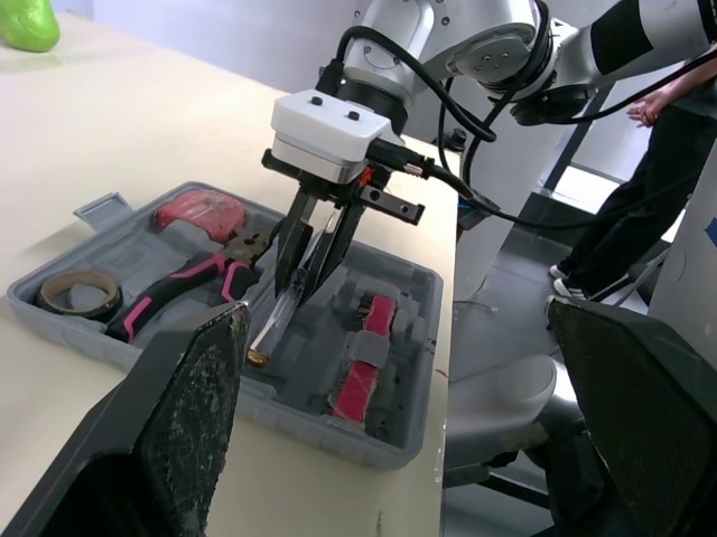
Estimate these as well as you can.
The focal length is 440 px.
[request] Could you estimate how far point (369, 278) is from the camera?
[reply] Around 0.349 meters
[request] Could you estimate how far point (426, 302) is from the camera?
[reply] Around 0.338 meters
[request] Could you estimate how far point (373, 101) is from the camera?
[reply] Around 0.248 meters
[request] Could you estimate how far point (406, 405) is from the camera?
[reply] Around 0.249 meters
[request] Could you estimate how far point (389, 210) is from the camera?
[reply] Around 0.251 meters
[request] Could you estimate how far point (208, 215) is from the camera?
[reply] Around 0.343 meters
